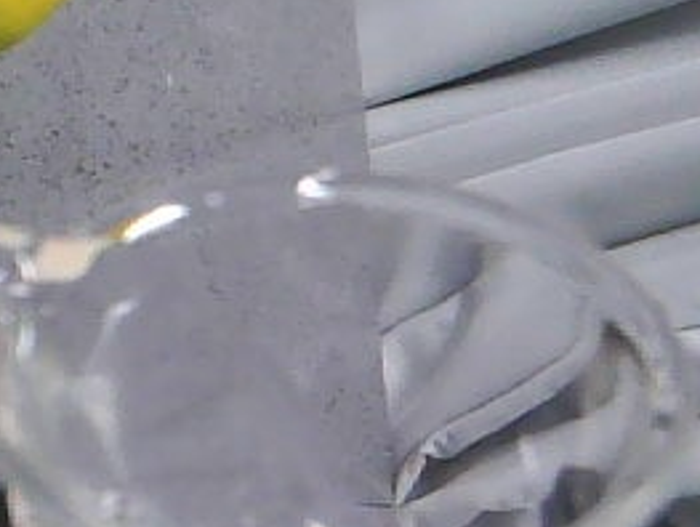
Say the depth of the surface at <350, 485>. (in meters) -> It's roughly 0.133 meters from the lens.
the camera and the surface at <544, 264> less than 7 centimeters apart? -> No.
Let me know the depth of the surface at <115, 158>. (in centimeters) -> The surface at <115, 158> sits about 44.4 centimeters away.
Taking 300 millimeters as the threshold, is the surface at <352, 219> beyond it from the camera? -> No.
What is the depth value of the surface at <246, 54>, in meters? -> Somewhere near 0.555 meters.
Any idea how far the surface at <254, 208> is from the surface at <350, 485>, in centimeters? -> Somewhere around 3.7 centimeters.
